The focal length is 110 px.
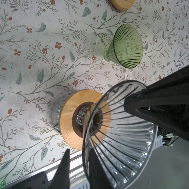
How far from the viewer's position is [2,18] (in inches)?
7.47

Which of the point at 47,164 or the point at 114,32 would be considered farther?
the point at 114,32

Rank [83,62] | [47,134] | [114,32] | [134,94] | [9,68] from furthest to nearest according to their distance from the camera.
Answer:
[114,32], [83,62], [47,134], [9,68], [134,94]

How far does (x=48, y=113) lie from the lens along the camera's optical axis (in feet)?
0.82

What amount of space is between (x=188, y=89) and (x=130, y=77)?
29.2cm

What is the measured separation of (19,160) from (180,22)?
2.485 ft

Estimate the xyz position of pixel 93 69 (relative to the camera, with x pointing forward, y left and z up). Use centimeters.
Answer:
(31.0, 0.5, 6.8)

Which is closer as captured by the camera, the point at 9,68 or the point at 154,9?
the point at 9,68

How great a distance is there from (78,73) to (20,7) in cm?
18.4

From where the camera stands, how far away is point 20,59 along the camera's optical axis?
0.693ft

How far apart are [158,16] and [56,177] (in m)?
0.57

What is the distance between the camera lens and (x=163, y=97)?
0.12 m

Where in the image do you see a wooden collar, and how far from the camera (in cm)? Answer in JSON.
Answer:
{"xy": [70, 114], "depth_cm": 16.8}

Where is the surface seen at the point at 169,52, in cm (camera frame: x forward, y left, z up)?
(49.7, -30.8, 16.5)

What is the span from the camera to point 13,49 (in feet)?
0.67

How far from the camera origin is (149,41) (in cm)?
42.9

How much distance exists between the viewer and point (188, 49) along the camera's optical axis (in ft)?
1.89

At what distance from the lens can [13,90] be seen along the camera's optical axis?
20.7 cm
